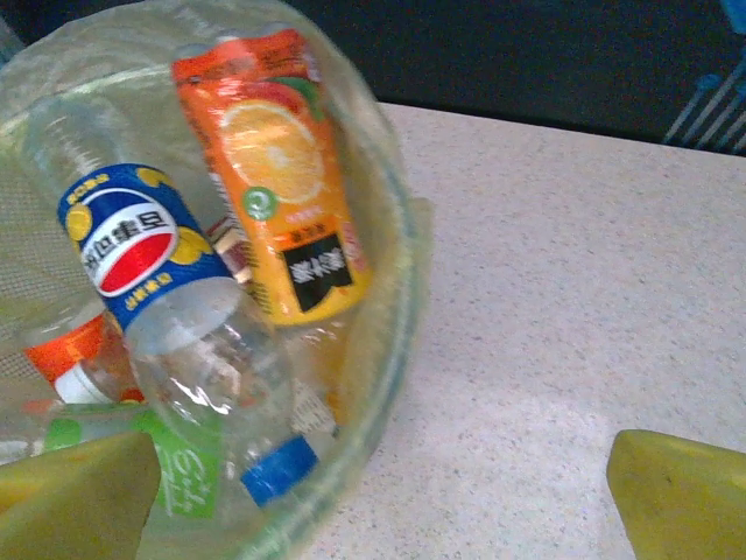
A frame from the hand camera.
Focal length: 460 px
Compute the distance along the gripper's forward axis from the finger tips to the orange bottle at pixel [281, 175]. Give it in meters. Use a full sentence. In the gripper's forward direction, the gap from the tips to the orange bottle at pixel [281, 175] measures 0.127 meters.
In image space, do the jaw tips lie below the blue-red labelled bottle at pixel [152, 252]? Yes.
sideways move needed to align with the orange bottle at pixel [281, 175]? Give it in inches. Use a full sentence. The left/right gap between the gripper fingers and the orange bottle at pixel [281, 175] measures 1.6 inches to the left.
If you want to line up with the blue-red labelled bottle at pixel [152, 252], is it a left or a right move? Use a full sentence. The lateral correction needed for the blue-red labelled bottle at pixel [152, 252] is to the left.
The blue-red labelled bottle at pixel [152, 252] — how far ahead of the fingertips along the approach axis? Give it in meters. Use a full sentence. The approach-axis offset between the TCP and the blue-red labelled bottle at pixel [152, 252] is 0.119 meters.
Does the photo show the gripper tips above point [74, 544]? Yes.
